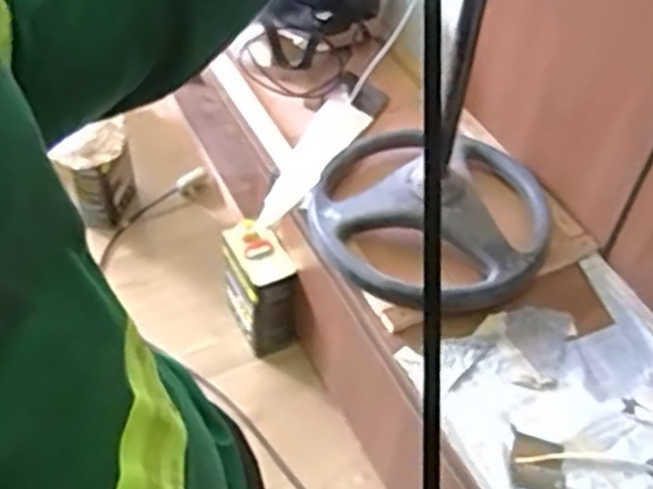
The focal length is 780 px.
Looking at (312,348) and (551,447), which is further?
(312,348)

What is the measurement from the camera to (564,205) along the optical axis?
4.455ft

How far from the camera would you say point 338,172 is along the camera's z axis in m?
1.399

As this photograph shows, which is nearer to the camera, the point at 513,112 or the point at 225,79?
the point at 513,112

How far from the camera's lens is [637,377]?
1.164 metres

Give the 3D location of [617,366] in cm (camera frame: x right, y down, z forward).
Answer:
(43.1, 18.0, 117.3)

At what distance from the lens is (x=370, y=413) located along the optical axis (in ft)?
4.605

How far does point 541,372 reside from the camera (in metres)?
1.171

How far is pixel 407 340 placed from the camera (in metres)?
1.211

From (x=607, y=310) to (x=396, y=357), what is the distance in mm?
351

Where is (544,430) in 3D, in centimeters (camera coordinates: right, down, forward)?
(30.4, 26.0, 110.0)

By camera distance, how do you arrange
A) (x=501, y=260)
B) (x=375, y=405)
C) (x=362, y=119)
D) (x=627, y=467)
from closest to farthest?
(x=627, y=467) → (x=501, y=260) → (x=375, y=405) → (x=362, y=119)

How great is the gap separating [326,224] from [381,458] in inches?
17.05

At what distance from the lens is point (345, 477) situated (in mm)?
1452

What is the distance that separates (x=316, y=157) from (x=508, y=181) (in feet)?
1.141

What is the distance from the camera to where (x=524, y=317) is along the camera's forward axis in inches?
48.36

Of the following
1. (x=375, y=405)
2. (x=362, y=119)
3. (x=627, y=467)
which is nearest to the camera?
(x=627, y=467)

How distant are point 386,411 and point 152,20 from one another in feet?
3.425

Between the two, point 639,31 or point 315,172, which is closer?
point 639,31

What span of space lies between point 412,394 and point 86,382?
2.885ft

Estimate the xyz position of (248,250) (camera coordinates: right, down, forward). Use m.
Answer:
(-0.151, 0.013, 1.521)

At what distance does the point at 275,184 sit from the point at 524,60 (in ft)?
1.519

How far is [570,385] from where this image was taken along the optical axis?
115.7cm
